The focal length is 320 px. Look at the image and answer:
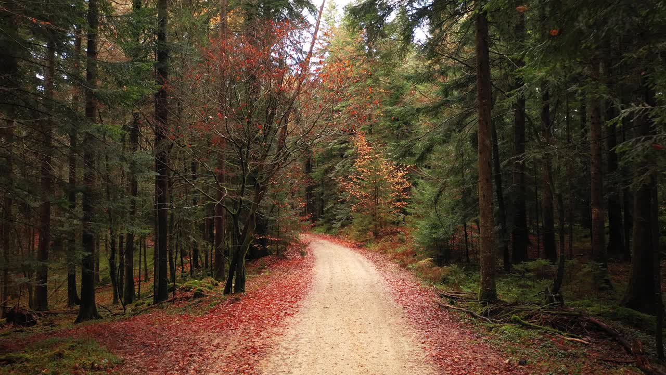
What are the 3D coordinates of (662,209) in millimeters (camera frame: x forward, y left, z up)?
(13594, -14194, -954)

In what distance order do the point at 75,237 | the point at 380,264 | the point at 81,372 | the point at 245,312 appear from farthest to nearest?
the point at 380,264
the point at 75,237
the point at 245,312
the point at 81,372

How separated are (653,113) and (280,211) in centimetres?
1574

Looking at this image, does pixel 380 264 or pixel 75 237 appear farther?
pixel 380 264

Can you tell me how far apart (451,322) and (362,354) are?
290cm

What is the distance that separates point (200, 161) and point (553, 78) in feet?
31.5

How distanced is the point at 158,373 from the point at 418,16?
9.98 metres

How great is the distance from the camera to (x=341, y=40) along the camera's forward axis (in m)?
13.5

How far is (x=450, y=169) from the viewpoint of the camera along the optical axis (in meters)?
13.4

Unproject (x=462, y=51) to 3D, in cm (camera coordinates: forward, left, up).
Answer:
(1117, -458, 482)

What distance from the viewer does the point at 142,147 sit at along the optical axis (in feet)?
38.7

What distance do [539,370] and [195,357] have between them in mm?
5938

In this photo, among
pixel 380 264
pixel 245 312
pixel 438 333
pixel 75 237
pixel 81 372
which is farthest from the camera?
pixel 380 264

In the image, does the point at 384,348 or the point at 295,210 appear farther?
the point at 295,210

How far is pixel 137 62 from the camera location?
8.51 m

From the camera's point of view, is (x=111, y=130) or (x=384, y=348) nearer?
(x=384, y=348)

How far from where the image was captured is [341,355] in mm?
5879

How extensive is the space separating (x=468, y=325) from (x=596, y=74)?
22.4ft

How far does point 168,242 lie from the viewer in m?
14.8

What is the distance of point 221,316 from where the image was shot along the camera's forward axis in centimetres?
835

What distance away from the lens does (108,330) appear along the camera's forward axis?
8.09 meters

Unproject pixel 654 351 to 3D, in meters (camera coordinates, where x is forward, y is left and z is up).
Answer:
(5.98, -6.10, -3.11)

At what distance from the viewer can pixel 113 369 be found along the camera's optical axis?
5422 millimetres
